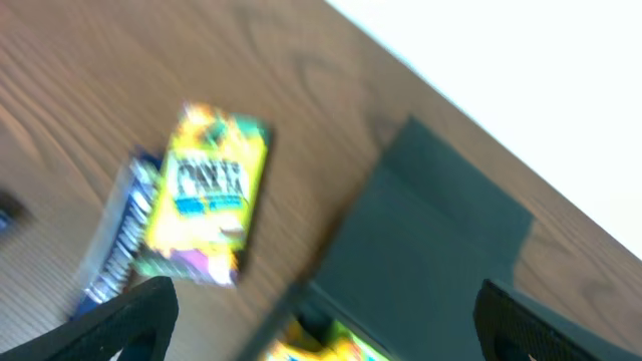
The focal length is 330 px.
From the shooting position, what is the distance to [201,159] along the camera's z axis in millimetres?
287

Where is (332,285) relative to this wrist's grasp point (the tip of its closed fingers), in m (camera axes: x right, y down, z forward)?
(0.008, 0.043, 0.143)

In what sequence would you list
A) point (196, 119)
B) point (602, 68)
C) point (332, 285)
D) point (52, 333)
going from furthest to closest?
1. point (602, 68)
2. point (196, 119)
3. point (332, 285)
4. point (52, 333)

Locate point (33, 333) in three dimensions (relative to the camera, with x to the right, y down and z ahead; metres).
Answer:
(-0.221, 0.117, 0.247)

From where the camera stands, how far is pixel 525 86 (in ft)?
1.24

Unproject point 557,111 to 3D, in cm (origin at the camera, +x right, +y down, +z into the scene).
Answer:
(27.2, -8.1, 37.5)

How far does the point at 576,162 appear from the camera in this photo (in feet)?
1.33

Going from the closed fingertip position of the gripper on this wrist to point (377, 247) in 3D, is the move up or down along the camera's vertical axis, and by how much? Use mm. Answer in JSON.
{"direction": "down", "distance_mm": 24}

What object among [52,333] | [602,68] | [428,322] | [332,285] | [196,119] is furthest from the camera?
[602,68]

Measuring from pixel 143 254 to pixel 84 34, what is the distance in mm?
235

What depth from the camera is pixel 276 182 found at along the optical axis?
33.0 centimetres

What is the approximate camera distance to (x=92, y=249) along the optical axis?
0.27 m

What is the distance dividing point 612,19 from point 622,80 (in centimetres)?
6.4

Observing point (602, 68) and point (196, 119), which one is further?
point (602, 68)

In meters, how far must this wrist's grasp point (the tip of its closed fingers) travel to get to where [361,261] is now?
0.18

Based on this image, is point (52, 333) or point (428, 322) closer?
point (52, 333)

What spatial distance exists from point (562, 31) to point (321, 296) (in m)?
0.34

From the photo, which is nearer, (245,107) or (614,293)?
(245,107)

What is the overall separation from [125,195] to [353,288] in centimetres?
20.1

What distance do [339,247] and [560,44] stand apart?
30.5 cm

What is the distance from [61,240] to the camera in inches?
10.56

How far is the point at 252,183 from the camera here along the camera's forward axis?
0.29 m

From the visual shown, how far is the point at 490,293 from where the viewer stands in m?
0.09

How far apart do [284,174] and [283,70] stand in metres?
0.12

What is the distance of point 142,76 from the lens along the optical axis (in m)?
0.33

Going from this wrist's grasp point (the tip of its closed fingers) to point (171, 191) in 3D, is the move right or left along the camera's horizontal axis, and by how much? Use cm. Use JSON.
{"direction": "left", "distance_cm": 12.7}

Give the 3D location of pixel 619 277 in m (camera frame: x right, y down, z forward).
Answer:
(0.376, 0.122, 0.409)
